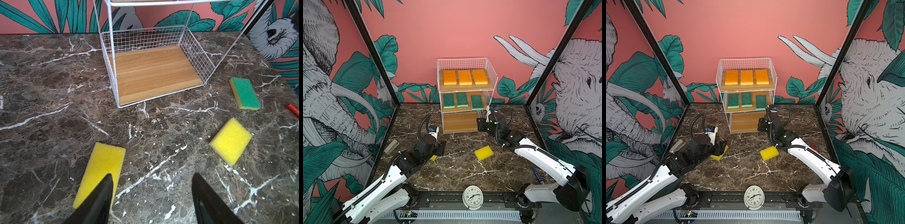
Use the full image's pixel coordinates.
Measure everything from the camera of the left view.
- Should the TCP slide left or right to align with the yellow sponge @ (101, 165)? Return JSON.
- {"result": "left"}
- if the hand moves 8 cm straight ahead, does it still fall short of the yellow sponge @ (101, 165)
Return JSON.
- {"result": true}
